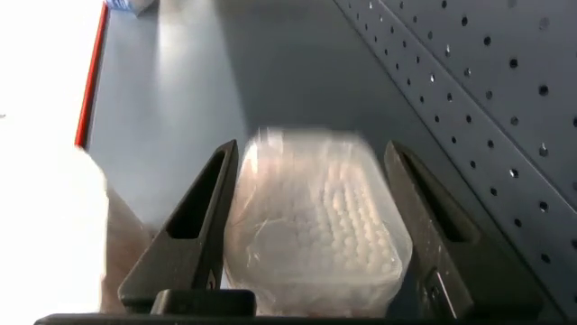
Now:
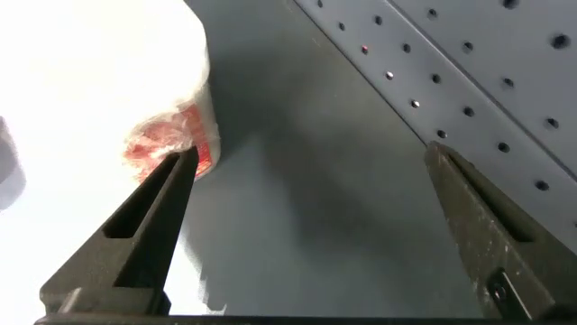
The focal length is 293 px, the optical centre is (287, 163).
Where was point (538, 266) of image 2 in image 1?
on the gripper
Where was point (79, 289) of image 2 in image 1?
on the gripper
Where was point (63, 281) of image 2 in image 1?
on the gripper
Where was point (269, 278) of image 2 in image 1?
out of view
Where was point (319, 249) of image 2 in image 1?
out of view
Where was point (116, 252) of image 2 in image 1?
on the gripper
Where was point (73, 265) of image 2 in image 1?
on the gripper
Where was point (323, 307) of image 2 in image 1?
out of view
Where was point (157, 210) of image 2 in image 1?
on the gripper
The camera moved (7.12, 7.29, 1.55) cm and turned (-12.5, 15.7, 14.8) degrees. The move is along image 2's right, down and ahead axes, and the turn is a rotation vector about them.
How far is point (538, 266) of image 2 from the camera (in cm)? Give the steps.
In image 1: it moves with the camera, so can't triangulate
Depth ≈ 6.7 cm
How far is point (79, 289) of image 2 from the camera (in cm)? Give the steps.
In image 1: it moves with the camera, so can't triangulate
Depth ≈ 6.3 cm
